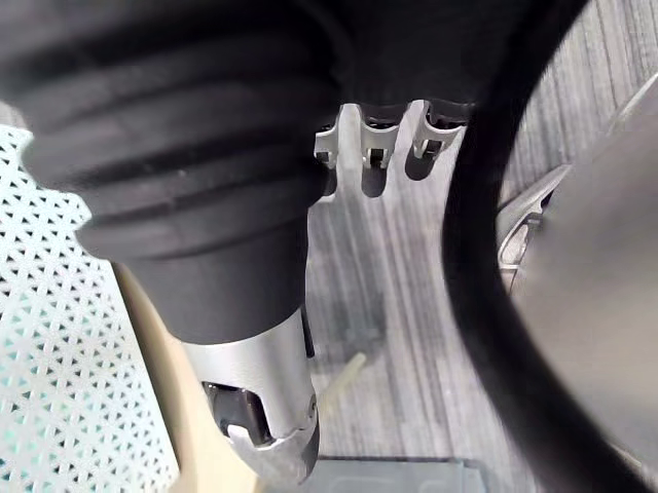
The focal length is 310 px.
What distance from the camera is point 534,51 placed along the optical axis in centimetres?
6.3

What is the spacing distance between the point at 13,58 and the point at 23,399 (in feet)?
0.795

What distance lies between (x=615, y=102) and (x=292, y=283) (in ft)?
2.111

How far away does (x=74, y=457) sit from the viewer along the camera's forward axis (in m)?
0.210

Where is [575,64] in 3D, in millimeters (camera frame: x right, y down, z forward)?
(388, -298, 470)

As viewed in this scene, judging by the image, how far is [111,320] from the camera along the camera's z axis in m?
0.250

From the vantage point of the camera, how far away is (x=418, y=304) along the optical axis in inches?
24.47

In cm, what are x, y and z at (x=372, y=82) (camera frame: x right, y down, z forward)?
(1.2, -4.1, 7.2)

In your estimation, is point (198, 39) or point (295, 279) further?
point (295, 279)

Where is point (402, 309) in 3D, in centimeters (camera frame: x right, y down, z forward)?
(16.5, 10.4, 63.5)

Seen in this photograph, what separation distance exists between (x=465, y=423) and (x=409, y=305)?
0.257 m

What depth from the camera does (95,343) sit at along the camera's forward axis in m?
0.236

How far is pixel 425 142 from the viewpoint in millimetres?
160

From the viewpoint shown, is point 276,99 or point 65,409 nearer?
point 276,99

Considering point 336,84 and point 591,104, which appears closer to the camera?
point 336,84

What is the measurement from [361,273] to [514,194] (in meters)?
0.307

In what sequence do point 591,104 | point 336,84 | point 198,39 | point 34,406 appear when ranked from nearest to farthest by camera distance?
point 198,39 < point 336,84 < point 34,406 < point 591,104

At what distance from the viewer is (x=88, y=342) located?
0.763ft

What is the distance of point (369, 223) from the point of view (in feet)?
2.077

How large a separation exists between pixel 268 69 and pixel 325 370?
0.729m

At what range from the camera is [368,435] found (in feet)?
2.298

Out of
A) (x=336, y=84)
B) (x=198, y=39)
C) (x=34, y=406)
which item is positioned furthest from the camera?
(x=34, y=406)

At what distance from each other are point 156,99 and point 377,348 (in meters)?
0.675
